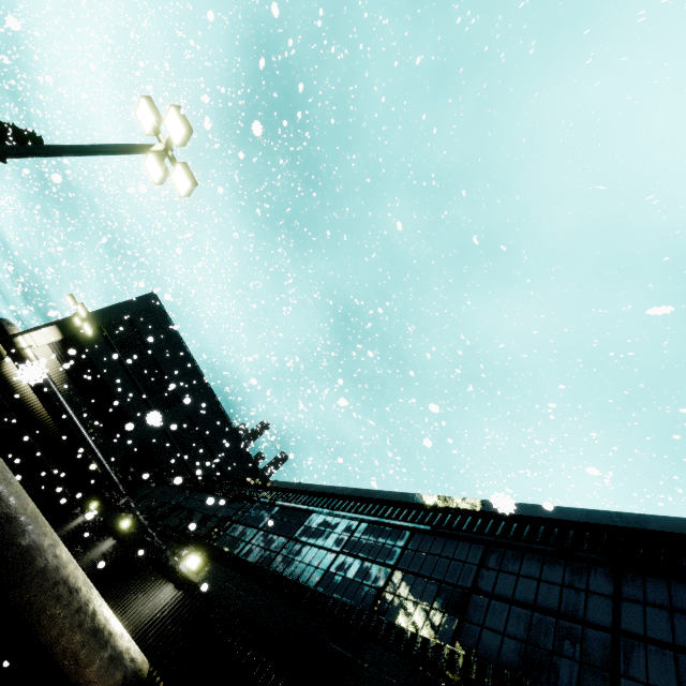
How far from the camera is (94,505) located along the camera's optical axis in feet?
50.8

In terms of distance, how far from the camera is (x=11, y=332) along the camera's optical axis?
59.9 ft

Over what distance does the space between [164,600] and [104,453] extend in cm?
1780

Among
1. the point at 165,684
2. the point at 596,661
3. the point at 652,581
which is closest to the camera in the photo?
the point at 596,661

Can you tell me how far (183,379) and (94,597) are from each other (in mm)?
21543

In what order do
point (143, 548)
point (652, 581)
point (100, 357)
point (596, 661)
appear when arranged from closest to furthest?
point (596, 661) → point (652, 581) → point (143, 548) → point (100, 357)

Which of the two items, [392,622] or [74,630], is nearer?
[392,622]

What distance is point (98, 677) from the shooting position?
4734mm

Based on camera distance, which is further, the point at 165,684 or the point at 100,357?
the point at 100,357

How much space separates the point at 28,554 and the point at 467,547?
19.6 ft

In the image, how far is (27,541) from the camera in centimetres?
462

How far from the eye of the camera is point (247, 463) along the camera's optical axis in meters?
26.9

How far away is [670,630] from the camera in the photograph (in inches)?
121

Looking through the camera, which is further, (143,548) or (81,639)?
(143,548)

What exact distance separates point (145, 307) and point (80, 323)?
4309 millimetres

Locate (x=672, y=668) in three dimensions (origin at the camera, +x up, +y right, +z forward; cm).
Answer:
(-272, 276, 287)

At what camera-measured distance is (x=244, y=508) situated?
29.9 feet

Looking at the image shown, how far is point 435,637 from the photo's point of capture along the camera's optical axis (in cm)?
396

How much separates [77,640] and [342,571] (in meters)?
3.73

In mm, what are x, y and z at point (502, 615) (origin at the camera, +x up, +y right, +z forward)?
(-3054, 1782, 3840)

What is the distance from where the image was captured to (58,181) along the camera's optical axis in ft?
14.0

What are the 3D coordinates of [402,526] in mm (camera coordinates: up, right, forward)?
(-3082, 997, 5750)

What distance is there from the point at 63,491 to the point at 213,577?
18.4m
